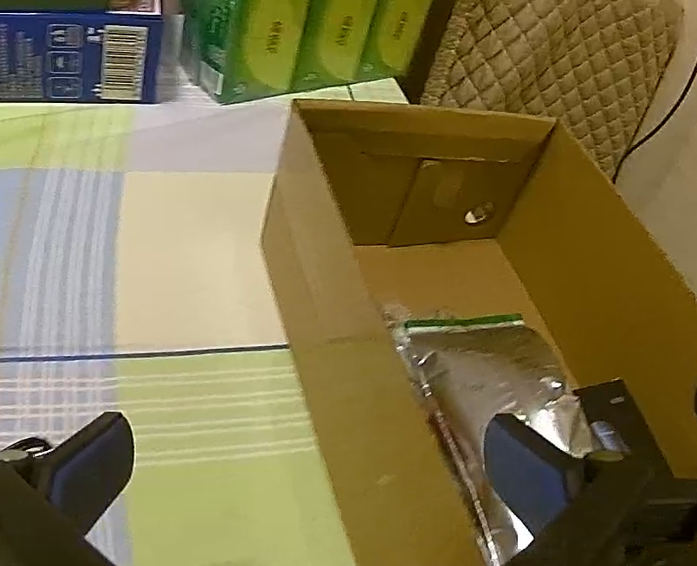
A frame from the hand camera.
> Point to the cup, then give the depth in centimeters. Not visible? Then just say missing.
missing
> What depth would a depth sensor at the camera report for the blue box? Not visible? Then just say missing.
about 47.3 centimetres
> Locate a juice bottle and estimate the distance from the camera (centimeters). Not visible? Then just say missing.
missing
